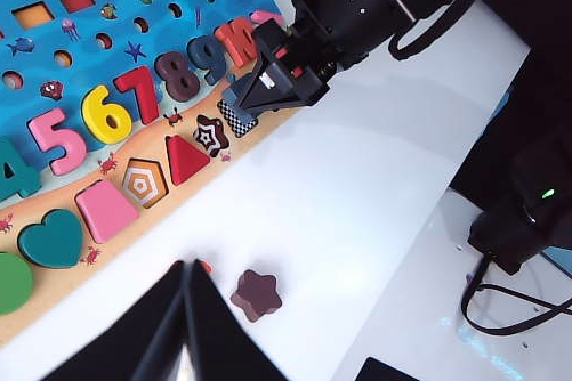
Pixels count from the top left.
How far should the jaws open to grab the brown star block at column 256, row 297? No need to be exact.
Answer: About 3 centimetres.
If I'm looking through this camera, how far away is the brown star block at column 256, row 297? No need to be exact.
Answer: About 37 centimetres.
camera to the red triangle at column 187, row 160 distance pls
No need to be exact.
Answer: About 40 centimetres.
